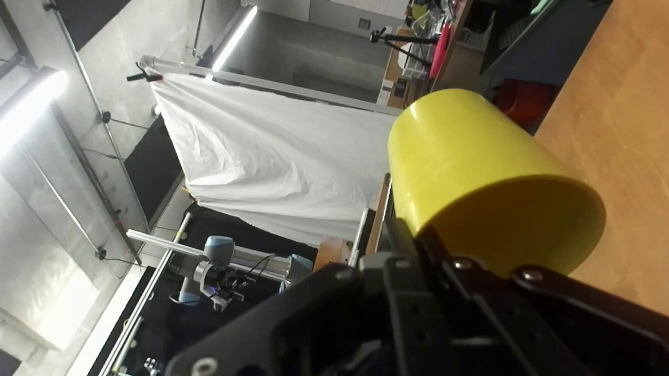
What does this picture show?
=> A tilted view of a workshop or lab shows a yellow cup near a dark gripper, with a wooden surface, a hanging white sheet and a robot arm in the background.
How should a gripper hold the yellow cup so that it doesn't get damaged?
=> Grip its wall gently, using just enough force to keep it from slipping.
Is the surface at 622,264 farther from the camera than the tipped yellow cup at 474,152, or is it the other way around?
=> The surface at 622,264.
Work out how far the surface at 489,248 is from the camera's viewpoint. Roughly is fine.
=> ~8 inches.
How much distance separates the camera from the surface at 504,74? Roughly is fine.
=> ~97 inches.
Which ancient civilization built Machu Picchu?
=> The Inca civilization built Machu Picchu.
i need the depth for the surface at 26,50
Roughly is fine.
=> ~132 inches.
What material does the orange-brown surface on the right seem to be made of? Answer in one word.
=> Wood
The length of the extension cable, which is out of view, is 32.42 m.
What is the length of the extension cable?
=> 32.42 m
